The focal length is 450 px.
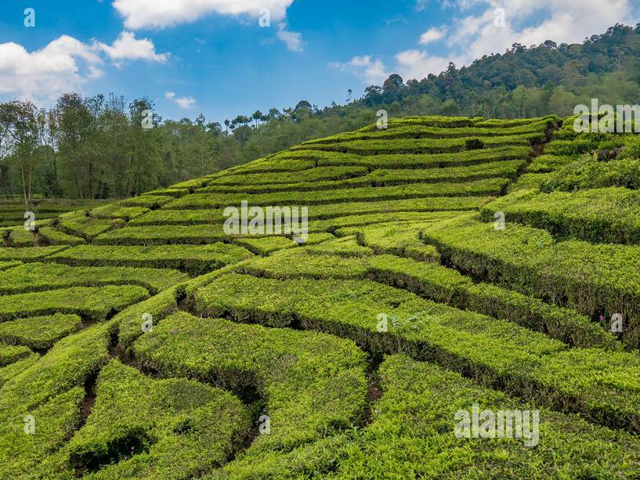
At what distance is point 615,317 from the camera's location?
29.7 feet

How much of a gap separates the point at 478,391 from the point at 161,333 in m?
8.56

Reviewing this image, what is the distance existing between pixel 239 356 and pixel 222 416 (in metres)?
2.11

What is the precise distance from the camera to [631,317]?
897cm

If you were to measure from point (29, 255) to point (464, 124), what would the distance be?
123ft

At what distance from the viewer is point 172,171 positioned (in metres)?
69.6

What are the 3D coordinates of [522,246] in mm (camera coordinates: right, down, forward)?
(5389, 201, 13068)

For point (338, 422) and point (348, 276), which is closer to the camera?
point (338, 422)

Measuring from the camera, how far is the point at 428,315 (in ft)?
35.4

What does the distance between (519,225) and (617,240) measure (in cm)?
328

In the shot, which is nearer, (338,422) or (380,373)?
(338,422)

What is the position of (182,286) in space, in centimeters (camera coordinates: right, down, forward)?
(-522, 178, 1647)

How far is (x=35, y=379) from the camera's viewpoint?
10.7 m

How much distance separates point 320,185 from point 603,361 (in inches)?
1023

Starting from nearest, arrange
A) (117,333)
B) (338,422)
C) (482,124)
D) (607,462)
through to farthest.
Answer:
(607,462) → (338,422) → (117,333) → (482,124)

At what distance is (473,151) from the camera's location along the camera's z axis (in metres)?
35.8

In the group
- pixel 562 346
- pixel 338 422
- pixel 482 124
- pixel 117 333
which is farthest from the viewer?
pixel 482 124

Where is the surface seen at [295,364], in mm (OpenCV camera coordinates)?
(-570, 2754, 9876)

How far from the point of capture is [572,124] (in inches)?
1475

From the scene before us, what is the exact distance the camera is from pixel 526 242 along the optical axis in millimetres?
13302

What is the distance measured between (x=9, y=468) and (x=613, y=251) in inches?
519

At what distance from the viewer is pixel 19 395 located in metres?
10.1

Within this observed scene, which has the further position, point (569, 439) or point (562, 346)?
point (562, 346)
